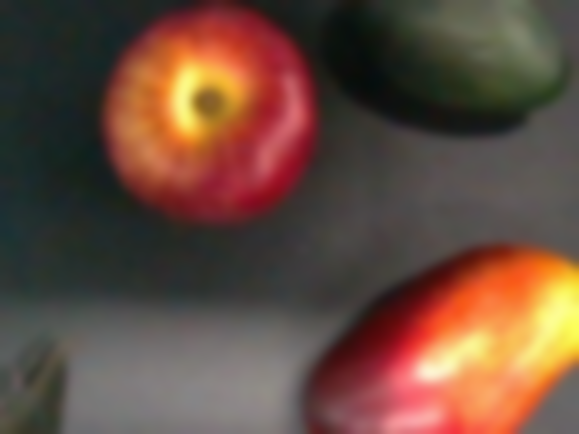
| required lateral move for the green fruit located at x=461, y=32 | Right. |
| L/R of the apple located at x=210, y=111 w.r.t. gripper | Left. |
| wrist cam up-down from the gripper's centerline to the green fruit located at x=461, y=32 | Up: 0.011 metres. |
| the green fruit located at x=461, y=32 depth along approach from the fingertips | 0.164 metres. |
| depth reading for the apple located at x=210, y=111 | 0.201 metres. |
